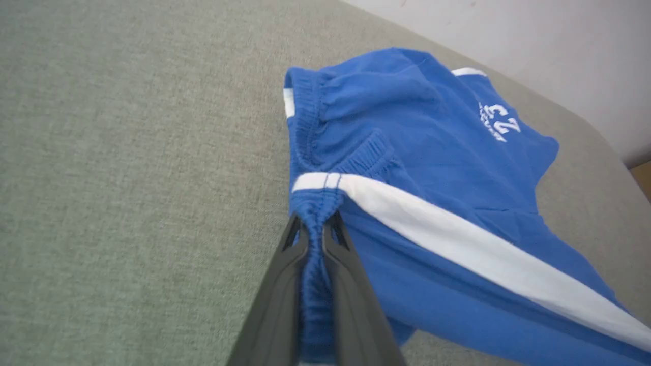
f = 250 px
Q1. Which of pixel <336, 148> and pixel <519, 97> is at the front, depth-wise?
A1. pixel <336, 148>

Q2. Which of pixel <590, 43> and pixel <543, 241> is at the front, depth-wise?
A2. pixel <543, 241>

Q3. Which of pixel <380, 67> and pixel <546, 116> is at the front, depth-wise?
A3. pixel <380, 67>

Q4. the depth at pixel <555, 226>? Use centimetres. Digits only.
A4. 23.0

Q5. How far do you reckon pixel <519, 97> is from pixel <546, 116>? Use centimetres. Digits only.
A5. 5.5

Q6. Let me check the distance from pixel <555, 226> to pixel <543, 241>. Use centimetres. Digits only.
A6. 6.3

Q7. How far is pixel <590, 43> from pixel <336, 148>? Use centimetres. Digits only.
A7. 72.9

